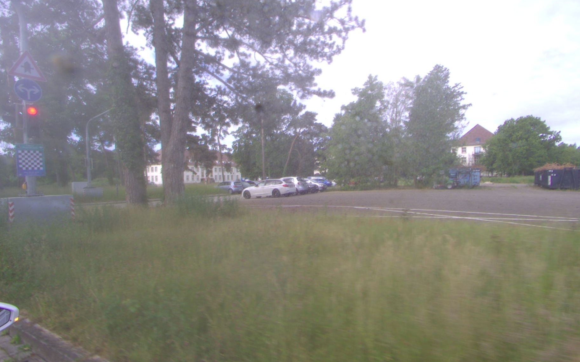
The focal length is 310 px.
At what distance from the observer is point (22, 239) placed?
5.24m

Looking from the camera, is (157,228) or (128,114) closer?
(157,228)

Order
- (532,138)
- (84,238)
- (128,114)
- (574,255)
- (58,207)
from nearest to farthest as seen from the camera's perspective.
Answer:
(574,255) < (84,238) < (58,207) < (128,114) < (532,138)

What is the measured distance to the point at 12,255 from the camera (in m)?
5.10

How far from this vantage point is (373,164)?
97.5 feet

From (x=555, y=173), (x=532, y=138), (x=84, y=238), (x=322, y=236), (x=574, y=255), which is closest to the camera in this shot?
(x=574, y=255)

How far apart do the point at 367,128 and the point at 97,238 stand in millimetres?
26095

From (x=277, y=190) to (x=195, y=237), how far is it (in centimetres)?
1783

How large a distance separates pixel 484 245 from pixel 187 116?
10.7 meters

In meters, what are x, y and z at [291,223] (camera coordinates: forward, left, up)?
(7.50, -0.05, -0.97)

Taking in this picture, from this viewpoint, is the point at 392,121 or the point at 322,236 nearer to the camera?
the point at 322,236

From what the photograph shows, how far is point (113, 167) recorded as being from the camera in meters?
76.0

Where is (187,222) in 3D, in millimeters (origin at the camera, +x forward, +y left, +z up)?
(7838, 2552, -997)

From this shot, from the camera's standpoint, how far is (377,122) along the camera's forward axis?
105ft

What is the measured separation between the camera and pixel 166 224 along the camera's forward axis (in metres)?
8.10

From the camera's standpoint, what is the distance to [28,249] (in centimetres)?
515

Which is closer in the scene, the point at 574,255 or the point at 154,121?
the point at 574,255

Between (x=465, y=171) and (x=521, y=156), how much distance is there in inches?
1771

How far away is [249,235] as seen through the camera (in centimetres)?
639

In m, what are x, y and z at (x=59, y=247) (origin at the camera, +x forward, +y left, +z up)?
(5.48, 4.01, -1.11)

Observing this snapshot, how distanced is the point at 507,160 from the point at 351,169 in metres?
55.9

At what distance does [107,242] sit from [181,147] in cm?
611

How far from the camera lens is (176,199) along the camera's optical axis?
30.6ft
